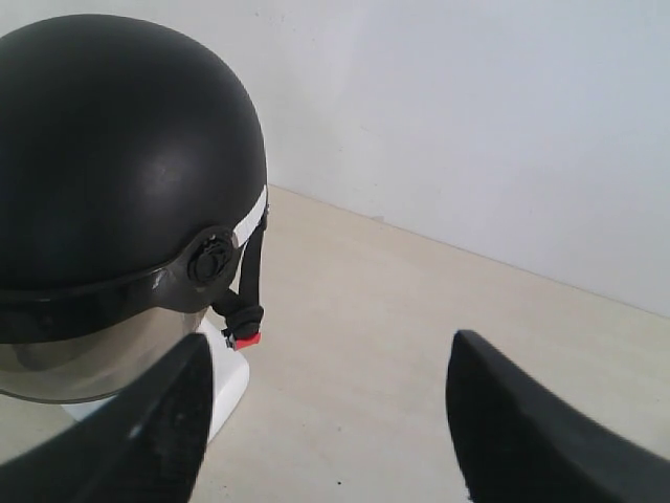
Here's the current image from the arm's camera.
Q: What depth would a depth sensor at the camera report for point column 422, row 190?
[A] 47.9 cm
[B] 76.7 cm
A: [B]
Q: Which is closer: the helmet at column 116, row 157, point column 356, row 366?
[A] the helmet at column 116, row 157
[B] point column 356, row 366
A: [A]
Q: What's the camera's distance to point column 287, row 304?
[A] 130.1 cm
[B] 69.5 cm
A: [B]
Q: Estimate depth: point column 223, row 39.
[A] 194.3 cm
[B] 78.1 cm
[C] 123.1 cm
[D] 49.5 cm
A: [B]
Q: From the camera, how far is point column 215, row 435?
[A] 54.2 cm
[B] 26.4 cm
[C] 229.6 cm
[D] 111.6 cm
A: [A]
